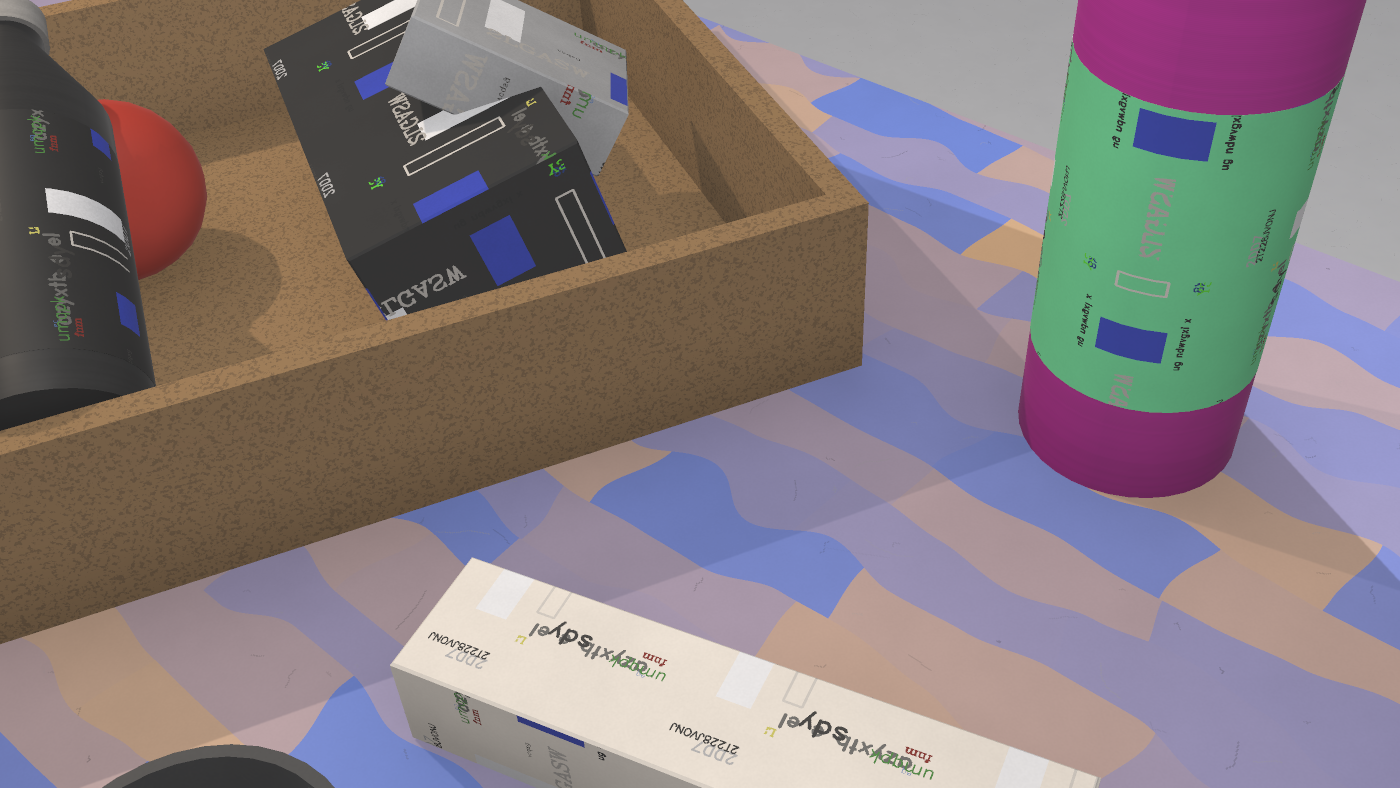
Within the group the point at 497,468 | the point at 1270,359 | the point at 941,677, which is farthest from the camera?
the point at 1270,359

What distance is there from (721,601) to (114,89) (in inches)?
15.77

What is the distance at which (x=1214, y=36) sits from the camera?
1.194 feet

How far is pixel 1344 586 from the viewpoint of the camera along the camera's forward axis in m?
0.447

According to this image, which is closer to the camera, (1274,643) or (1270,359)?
(1274,643)

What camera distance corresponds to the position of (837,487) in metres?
0.489

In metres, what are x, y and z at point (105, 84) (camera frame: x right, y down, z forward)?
(-0.275, -0.143, 0.648)

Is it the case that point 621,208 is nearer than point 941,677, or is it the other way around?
point 941,677

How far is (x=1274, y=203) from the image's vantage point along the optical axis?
1.316ft

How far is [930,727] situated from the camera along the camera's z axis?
0.372 m

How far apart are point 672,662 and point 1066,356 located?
0.168m

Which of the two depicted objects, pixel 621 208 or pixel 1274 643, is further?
pixel 621 208

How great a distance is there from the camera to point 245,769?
0.961 feet

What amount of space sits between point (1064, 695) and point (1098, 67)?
0.605ft

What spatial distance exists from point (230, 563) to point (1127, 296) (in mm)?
304

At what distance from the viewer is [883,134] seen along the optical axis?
2.149 ft

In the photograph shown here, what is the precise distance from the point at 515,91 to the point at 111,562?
0.219 meters

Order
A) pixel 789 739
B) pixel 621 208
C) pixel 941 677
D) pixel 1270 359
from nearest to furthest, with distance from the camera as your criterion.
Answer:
1. pixel 789 739
2. pixel 941 677
3. pixel 1270 359
4. pixel 621 208

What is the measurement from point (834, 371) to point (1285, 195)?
0.595 feet

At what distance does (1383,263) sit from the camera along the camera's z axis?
171.4 cm

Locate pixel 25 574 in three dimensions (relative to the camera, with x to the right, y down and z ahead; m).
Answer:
(-0.212, 0.057, 0.441)

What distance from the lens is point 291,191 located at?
25.09 inches

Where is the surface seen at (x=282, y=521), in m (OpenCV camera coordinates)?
(-0.140, 0.043, 0.470)
